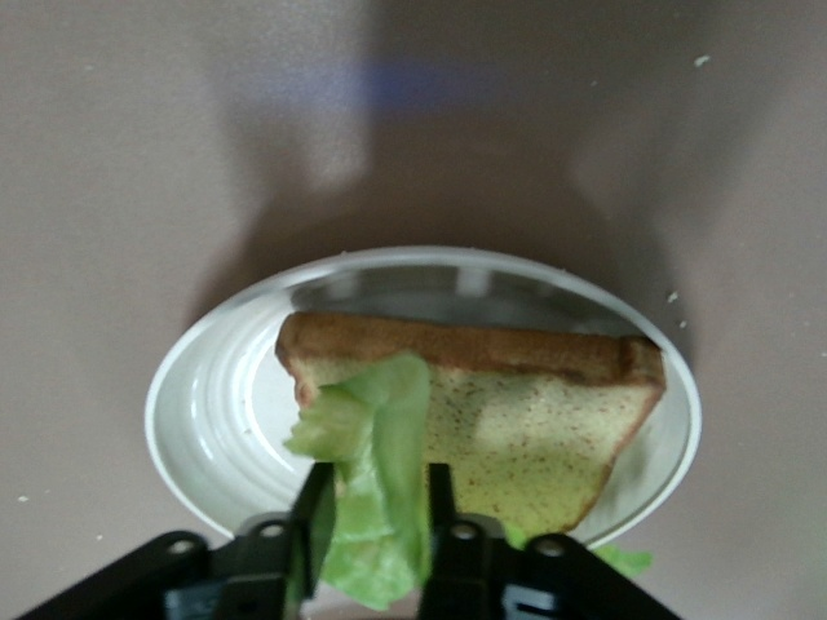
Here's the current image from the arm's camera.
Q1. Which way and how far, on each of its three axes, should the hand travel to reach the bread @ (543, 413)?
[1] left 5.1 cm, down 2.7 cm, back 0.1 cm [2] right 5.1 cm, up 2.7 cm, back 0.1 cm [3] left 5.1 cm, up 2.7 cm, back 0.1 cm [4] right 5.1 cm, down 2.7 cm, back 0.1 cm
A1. 2

